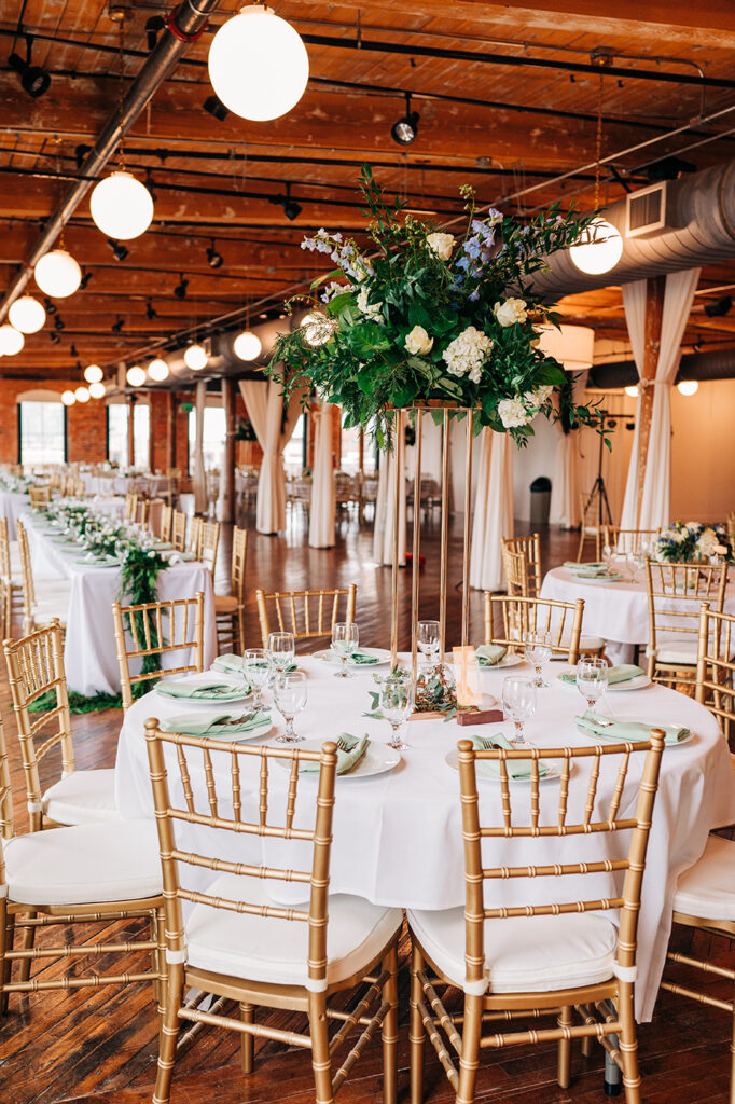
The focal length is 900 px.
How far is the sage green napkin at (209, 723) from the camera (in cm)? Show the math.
Endpoints: (162, 729), (271, 720)
True size ≈ 29.8 cm
Size in the image = √((271 - 162)² + (729 - 720)²) = 109 px
Depth = focal length · true size / size in the image = 900 · 29.8 / 109 = 246.1 cm
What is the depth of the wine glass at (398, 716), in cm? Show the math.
Endpoints: (394, 673), (394, 748)
True size ≈ 19.7 cm
Size in the image = 748 - 673 = 75 px
Depth = focal length · true size / size in the image = 900 · 19.7 / 75 = 236.4 cm
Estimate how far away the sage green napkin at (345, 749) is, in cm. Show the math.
Endpoints: (312, 773), (366, 734)
True size ≈ 16.5 cm
Size in the image = √((366 - 312)² + (773 - 734)²) = 67 px
Depth = focal length · true size / size in the image = 900 · 16.5 / 67 = 221.6 cm
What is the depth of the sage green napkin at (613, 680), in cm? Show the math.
Endpoints: (563, 682), (643, 670)
True size ≈ 26.8 cm
Size in the image = √((643 - 563)² + (682 - 670)²) = 81 px
Depth = focal length · true size / size in the image = 900 · 26.8 / 81 = 297.8 cm
